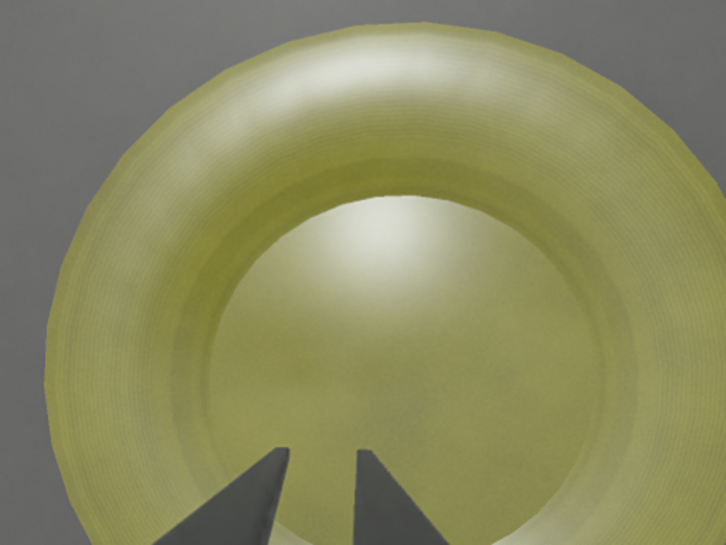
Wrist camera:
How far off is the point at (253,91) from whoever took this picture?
approximately 14.5 centimeters
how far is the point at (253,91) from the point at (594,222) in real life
approximately 9.9 centimeters
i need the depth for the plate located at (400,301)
approximately 16.4 centimeters
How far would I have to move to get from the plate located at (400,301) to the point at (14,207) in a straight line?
approximately 11.9 centimeters
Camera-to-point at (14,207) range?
approximately 16.6 centimeters
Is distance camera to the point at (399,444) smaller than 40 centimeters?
yes
